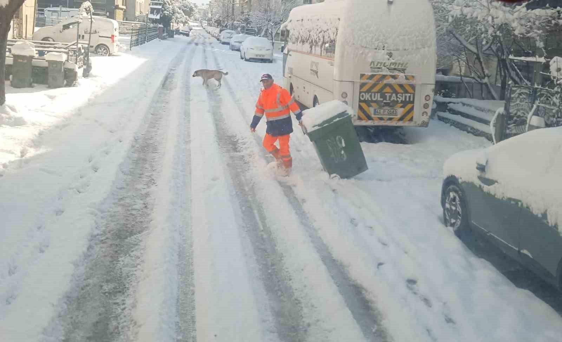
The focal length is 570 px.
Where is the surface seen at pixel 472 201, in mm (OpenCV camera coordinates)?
(2197, 346, 6531)

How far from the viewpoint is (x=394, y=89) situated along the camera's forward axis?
11859mm

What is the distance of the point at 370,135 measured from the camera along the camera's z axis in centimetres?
1323

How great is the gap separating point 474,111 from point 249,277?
10.6 meters

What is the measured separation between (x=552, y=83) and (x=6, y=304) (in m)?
12.6

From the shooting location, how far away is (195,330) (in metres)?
4.50

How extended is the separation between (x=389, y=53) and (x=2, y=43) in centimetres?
819

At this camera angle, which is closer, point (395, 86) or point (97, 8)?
point (395, 86)

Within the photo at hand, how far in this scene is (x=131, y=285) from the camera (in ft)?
17.1

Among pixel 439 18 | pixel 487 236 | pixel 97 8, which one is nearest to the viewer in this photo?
pixel 487 236

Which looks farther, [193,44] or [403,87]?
[193,44]

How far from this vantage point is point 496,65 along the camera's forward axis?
18.6 m

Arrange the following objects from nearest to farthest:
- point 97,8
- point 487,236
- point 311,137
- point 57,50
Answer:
point 487,236 → point 311,137 → point 57,50 → point 97,8

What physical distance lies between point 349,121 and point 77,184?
4.16m

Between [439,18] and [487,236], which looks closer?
[487,236]

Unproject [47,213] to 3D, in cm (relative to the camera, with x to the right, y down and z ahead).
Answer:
(-278, 50, 679)

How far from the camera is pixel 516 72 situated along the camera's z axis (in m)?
14.5

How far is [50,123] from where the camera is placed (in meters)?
11.9

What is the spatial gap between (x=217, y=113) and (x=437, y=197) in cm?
774

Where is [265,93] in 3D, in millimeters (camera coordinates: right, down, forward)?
(-257, -1244, 9188)

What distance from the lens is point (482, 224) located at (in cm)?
631

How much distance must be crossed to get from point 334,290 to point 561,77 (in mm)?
8312

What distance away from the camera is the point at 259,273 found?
18.4 ft
